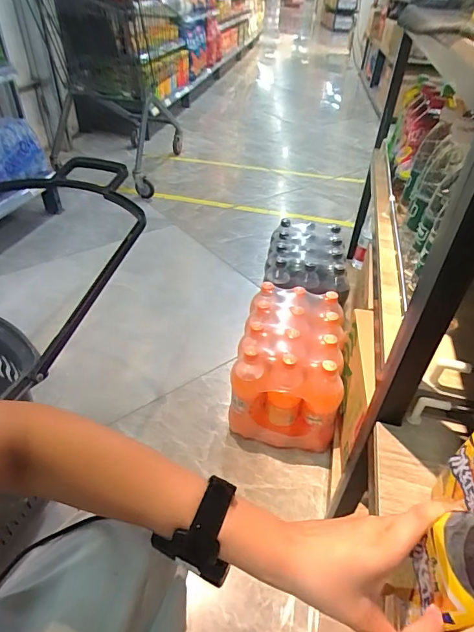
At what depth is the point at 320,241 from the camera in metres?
1.244

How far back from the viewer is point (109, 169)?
94.7cm

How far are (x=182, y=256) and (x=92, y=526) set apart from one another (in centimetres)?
132.9

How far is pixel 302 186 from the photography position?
8.032 feet

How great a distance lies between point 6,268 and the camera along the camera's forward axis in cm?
153.9

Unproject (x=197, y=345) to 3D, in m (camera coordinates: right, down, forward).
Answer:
(-0.119, 0.088, 1.216)

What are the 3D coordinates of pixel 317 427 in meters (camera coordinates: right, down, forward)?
(0.177, 0.245, 0.892)

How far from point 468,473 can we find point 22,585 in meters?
0.408

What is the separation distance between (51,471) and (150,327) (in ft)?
3.256

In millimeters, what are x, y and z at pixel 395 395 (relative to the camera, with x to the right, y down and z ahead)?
(194, 98, 498)

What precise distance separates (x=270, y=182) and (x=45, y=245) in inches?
53.73

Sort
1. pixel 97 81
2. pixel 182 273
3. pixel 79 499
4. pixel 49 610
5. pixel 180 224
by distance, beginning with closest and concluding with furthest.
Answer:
pixel 79 499, pixel 49 610, pixel 182 273, pixel 180 224, pixel 97 81

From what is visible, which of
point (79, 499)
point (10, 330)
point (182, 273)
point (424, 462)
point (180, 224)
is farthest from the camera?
point (180, 224)

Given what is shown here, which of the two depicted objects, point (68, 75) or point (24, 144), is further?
point (68, 75)

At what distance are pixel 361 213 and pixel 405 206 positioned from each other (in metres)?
0.601

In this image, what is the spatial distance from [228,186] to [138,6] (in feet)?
3.114

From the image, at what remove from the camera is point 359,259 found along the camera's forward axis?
150.3 cm

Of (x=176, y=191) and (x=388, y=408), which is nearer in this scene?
(x=388, y=408)

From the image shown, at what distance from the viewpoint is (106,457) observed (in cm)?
31.1

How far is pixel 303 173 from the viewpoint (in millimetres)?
2606

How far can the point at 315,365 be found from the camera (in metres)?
0.838

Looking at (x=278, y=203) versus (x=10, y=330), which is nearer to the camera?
(x=10, y=330)

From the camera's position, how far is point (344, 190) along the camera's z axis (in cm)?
239.1
